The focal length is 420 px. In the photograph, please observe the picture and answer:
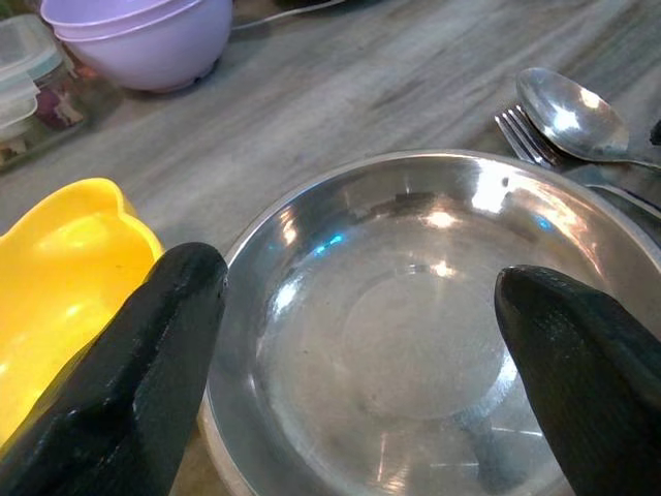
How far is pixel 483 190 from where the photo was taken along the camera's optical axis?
178 mm

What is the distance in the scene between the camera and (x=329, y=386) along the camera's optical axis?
15.5 cm

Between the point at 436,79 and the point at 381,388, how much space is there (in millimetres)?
210

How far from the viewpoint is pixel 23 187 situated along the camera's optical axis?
0.296m

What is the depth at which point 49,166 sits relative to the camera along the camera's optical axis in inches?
12.09

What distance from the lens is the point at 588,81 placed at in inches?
9.50

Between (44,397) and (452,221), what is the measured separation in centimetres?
15.6

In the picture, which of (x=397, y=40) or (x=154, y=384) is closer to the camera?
(x=154, y=384)

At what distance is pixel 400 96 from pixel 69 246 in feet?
0.677

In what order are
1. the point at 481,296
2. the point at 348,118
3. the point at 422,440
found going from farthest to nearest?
the point at 348,118 → the point at 481,296 → the point at 422,440

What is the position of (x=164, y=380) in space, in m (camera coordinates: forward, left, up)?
(0.065, 0.026, -0.021)

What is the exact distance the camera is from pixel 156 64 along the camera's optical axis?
31.3 cm

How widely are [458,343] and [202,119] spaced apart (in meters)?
0.245

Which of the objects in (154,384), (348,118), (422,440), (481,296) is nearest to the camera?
(154,384)

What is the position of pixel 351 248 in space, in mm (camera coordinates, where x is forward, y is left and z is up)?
(186, -8, 0)

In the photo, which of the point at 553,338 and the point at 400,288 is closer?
the point at 553,338

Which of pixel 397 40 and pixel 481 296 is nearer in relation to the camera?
pixel 481 296

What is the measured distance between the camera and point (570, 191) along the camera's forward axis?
0.158 meters

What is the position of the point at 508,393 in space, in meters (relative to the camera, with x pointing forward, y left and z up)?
(0.140, -0.058, -0.048)

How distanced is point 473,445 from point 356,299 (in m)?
0.069

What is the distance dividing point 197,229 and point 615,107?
0.232 m

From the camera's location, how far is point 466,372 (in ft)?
0.490

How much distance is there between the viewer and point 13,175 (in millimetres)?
309
